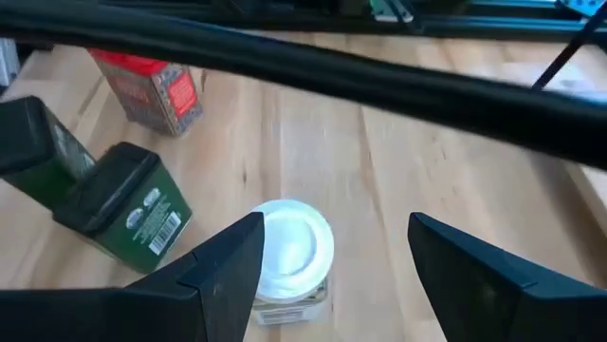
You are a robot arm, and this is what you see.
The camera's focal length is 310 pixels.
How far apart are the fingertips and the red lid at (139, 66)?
20.1 cm in a straight line.
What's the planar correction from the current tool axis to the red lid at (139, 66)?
You'd move 13.5 cm left and 5.0 cm up.
